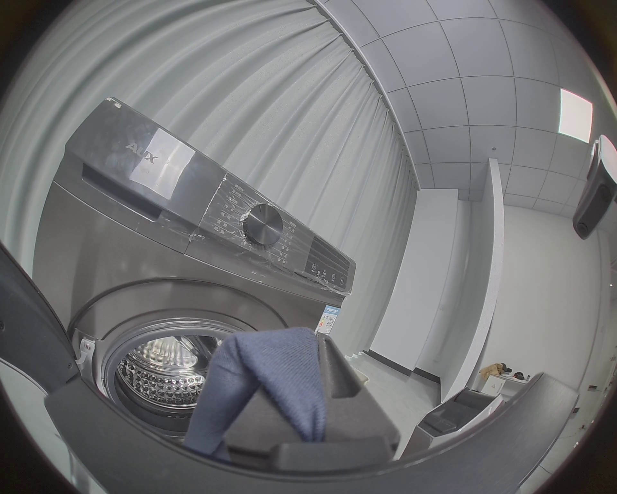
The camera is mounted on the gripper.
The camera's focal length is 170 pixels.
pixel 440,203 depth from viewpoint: 2299 millimetres.
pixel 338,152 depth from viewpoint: 1105 millimetres.
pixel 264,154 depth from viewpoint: 749 millimetres.
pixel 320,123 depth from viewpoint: 958 millimetres.
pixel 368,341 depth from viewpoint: 1983 millimetres.
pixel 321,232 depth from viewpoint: 1090 millimetres.
